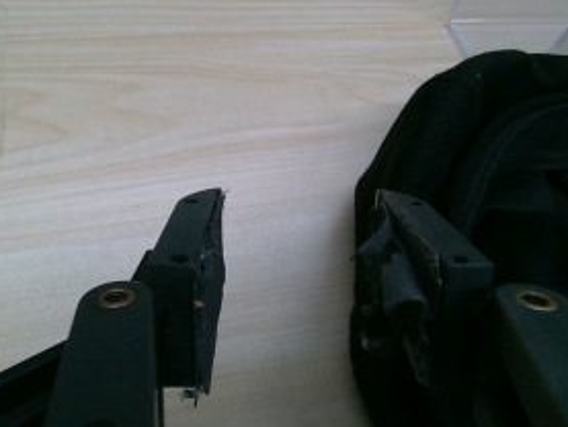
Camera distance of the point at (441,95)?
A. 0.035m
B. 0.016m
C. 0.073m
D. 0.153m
D
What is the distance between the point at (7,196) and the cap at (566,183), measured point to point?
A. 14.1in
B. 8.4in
B
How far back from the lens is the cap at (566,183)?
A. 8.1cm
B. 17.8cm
B
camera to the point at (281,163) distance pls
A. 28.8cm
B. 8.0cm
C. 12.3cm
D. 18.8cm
D
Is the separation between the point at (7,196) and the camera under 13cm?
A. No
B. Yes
A
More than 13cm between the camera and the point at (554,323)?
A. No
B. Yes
A
